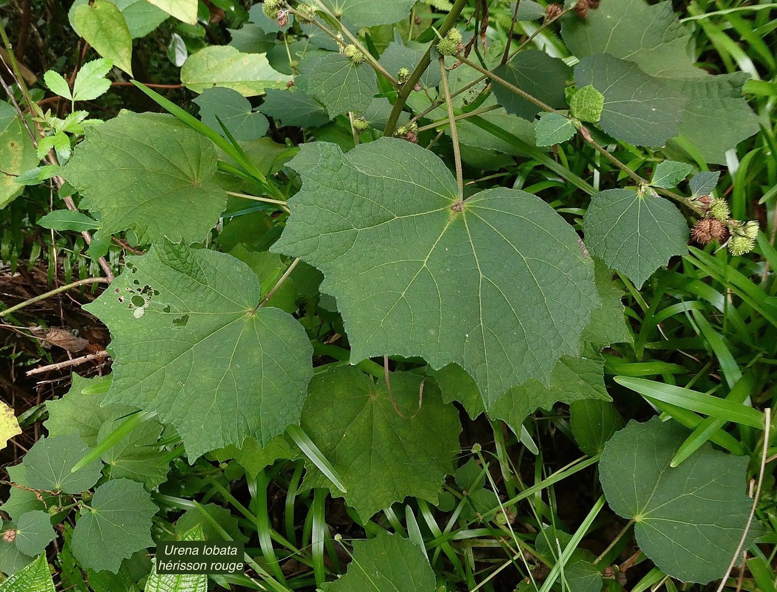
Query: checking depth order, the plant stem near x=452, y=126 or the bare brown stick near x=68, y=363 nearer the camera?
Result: The plant stem.
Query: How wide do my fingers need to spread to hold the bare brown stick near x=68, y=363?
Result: ~0.3 centimetres.
